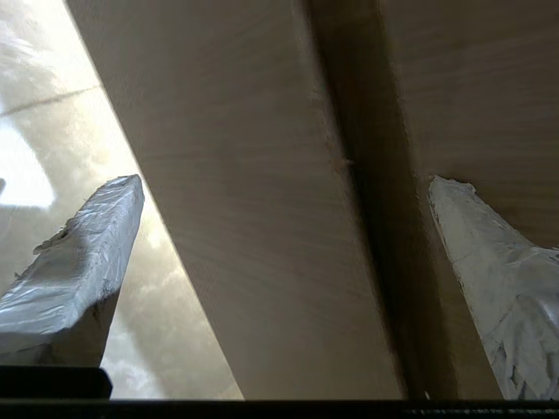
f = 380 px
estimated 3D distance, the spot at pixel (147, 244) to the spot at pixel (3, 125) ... 23.3 cm
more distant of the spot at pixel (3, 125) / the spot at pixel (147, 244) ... the spot at pixel (147, 244)
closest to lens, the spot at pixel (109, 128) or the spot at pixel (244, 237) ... the spot at pixel (244, 237)
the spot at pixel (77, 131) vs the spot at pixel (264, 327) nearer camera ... the spot at pixel (264, 327)
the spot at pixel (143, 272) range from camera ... 53.7 cm
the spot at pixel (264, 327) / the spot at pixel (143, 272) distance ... 33.2 cm
